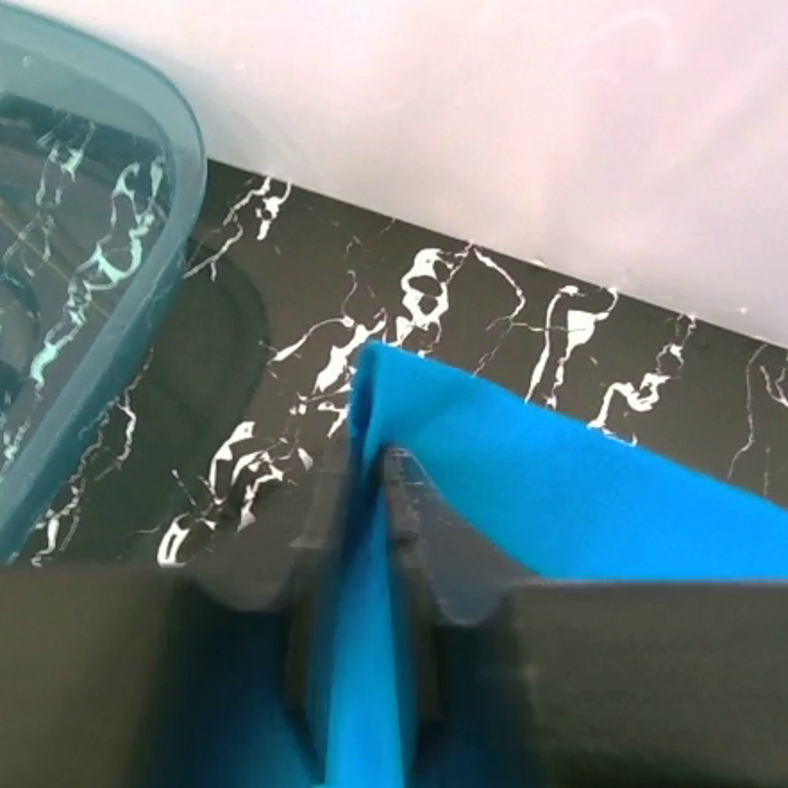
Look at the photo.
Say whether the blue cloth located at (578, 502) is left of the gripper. Nope
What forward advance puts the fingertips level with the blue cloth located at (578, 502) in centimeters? About 0.9 centimeters
